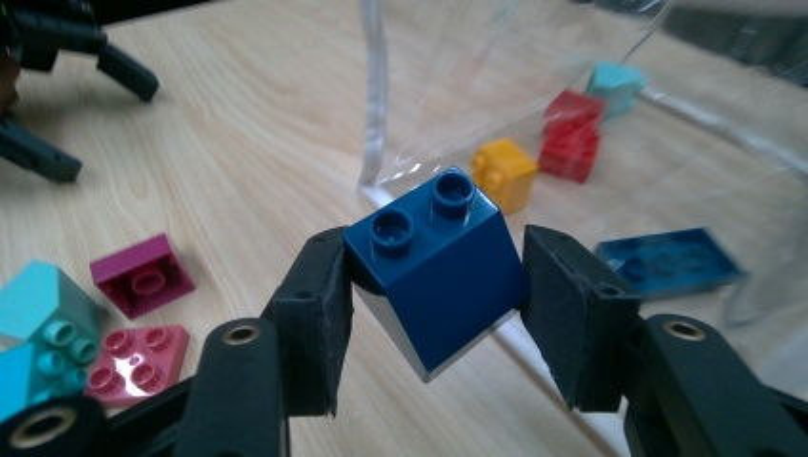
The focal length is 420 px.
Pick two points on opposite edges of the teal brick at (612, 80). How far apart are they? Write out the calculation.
True span: about 4.1 cm
Endpoints: (601, 61), (629, 108)
Span in pixels = sqrt((629 - 601)^2 + (108 - 61)^2) = 55 px
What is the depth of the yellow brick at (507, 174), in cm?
24.0
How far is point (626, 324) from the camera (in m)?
0.071
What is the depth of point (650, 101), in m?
0.323
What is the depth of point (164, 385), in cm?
16.5
